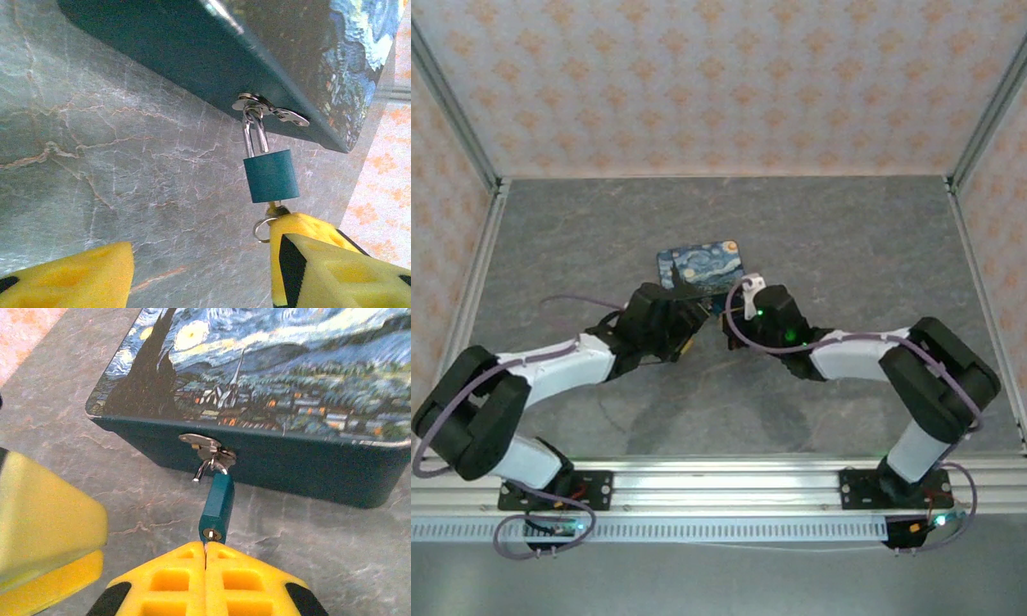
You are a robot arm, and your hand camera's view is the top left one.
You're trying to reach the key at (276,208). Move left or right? right
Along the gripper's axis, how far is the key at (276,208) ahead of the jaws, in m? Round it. roughly 0.04 m
